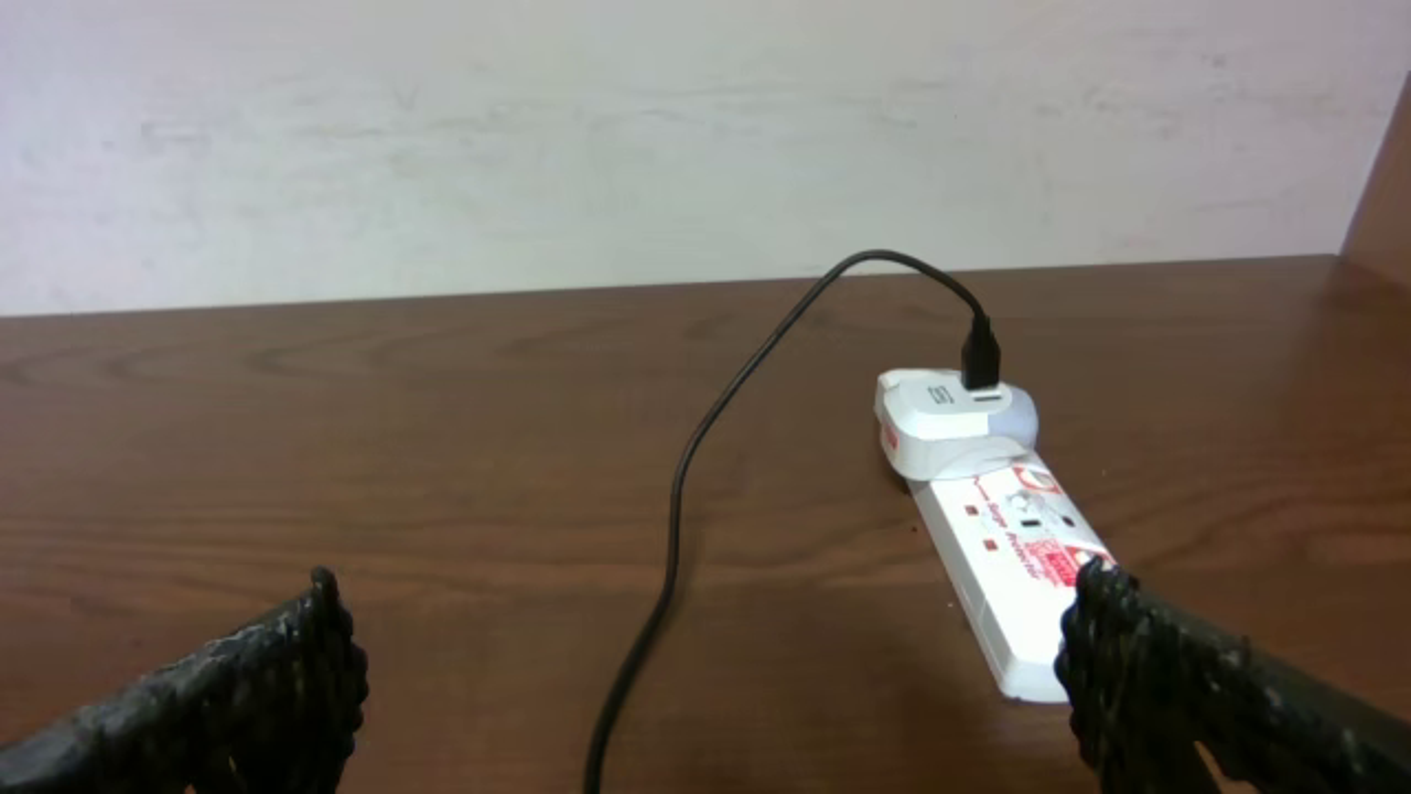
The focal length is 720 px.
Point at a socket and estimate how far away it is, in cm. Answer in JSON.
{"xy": [1004, 526], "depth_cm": 30.6}
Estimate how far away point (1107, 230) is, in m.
0.599
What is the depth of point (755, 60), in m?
0.527
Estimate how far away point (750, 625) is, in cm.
30.0
